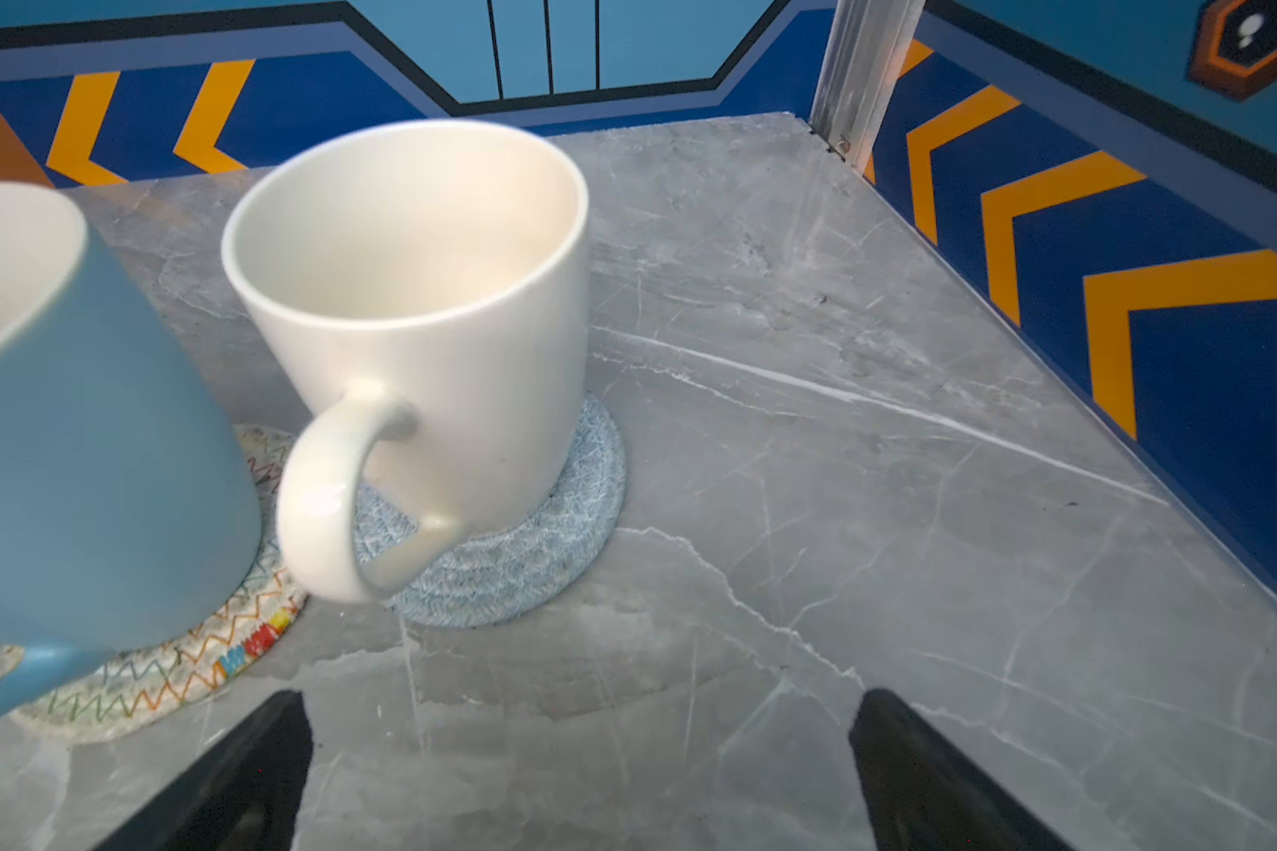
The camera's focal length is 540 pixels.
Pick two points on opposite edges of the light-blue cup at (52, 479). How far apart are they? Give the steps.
Physical size ≈ 11.7 cm
Edge pixels: (52, 190), (52, 688)
Apparent size = 688 - 190 = 498 px
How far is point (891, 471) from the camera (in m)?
0.207
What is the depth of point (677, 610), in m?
0.175
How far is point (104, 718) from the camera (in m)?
0.155
